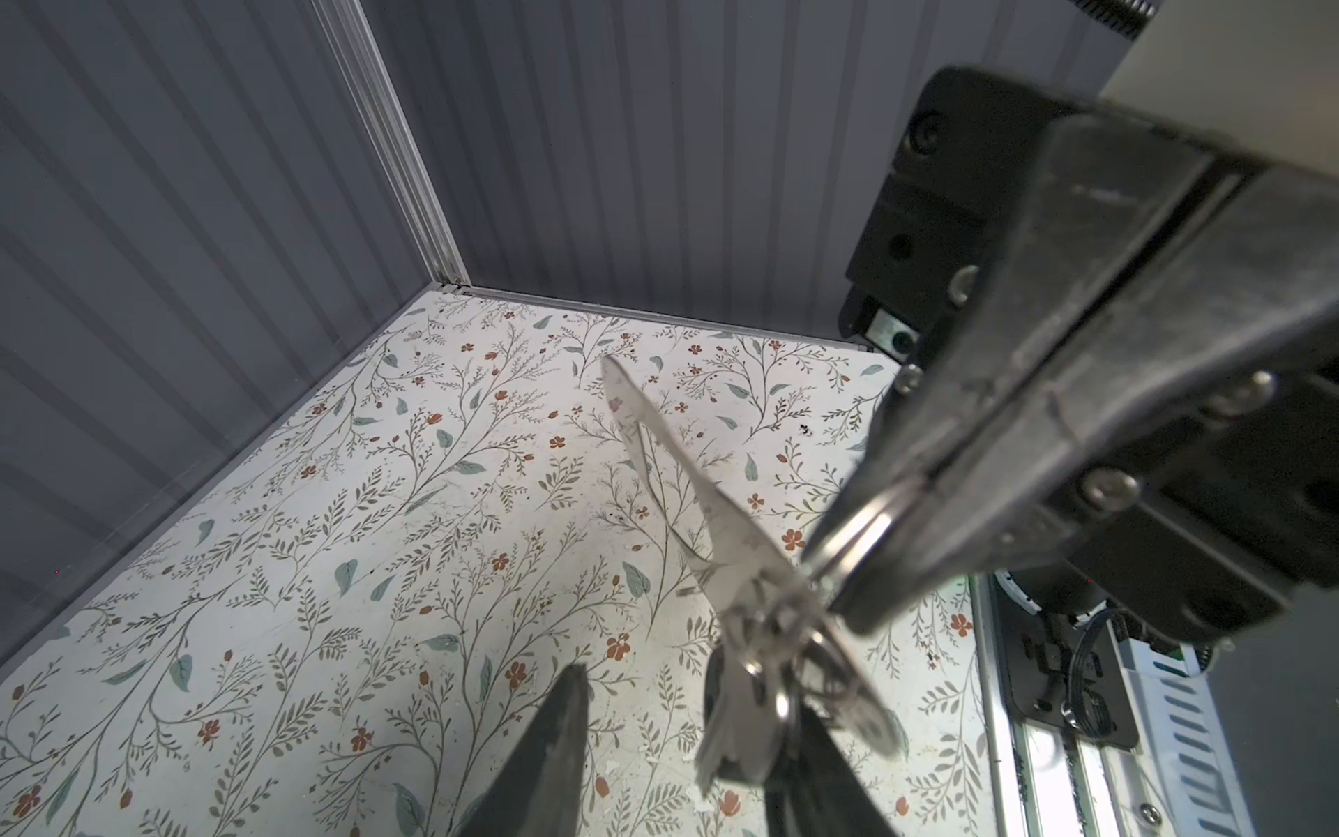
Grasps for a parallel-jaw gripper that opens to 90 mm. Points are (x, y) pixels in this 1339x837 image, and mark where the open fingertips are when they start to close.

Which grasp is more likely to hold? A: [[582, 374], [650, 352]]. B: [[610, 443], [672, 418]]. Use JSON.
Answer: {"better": "B", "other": "off_balance"}

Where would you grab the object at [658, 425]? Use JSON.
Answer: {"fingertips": [[606, 425], [660, 406]]}

